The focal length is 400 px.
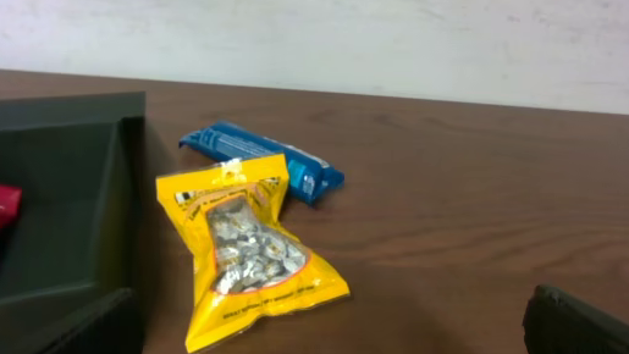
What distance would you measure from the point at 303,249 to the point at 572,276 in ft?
0.757

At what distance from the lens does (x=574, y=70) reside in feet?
1.878

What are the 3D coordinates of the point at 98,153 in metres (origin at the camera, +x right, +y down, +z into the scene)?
(-0.187, -0.021, 0.350)

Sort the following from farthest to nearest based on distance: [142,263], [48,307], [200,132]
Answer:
[200,132]
[142,263]
[48,307]

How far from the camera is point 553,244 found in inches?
14.01

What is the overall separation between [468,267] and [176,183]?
10.08 inches

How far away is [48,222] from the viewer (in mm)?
345

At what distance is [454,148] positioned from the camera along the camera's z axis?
0.493m

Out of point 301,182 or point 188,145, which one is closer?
point 301,182

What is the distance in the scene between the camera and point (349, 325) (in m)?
0.279

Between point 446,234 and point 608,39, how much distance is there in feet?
1.425

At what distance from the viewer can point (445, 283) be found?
0.313m

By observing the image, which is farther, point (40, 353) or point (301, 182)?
point (301, 182)

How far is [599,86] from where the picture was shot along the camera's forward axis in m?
0.585

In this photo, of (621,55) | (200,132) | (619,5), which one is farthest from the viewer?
(621,55)

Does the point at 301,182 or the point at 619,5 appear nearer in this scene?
the point at 301,182

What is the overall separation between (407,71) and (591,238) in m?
0.336

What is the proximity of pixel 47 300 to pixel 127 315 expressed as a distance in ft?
0.467

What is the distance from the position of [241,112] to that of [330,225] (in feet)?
0.803

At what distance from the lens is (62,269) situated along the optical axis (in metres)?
0.306

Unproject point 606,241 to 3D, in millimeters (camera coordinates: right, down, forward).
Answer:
(279, 61, 364)

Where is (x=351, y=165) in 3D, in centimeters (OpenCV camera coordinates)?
(4.2, -1.3, 44.8)

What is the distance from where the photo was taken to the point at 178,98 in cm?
56.2
